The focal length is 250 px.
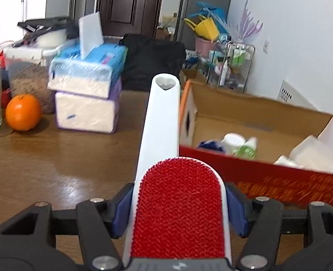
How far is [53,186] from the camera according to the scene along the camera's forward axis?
0.300 meters

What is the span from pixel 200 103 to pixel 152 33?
4.370 metres

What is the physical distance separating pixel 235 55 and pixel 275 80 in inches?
16.49

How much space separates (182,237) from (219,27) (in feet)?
8.622

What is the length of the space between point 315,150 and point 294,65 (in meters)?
1.240

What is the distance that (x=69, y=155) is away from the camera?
0.356 meters

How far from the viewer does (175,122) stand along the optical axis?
0.605ft

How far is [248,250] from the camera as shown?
0.066m

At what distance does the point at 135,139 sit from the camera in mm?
418

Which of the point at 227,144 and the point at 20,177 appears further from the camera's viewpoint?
the point at 227,144

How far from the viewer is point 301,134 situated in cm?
50.2

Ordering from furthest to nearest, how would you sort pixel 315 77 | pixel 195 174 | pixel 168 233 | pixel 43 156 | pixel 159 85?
1. pixel 315 77
2. pixel 43 156
3. pixel 159 85
4. pixel 195 174
5. pixel 168 233

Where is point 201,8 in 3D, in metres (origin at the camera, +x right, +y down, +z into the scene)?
(0.374, -1.396, 2.538)

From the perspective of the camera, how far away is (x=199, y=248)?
9.0cm

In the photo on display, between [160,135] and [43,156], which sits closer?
[160,135]

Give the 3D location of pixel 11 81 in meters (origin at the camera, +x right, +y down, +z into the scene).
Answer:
(-0.296, -0.097, 0.411)

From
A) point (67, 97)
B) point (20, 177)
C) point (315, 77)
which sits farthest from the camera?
point (315, 77)

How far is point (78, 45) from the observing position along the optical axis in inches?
16.46

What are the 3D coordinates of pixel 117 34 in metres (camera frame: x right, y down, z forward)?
(-0.939, -1.879, 4.460)

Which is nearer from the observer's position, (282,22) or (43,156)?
(43,156)

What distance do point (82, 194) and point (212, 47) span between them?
2.383 m

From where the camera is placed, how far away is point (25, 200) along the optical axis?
0.271 meters

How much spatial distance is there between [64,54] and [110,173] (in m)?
0.199
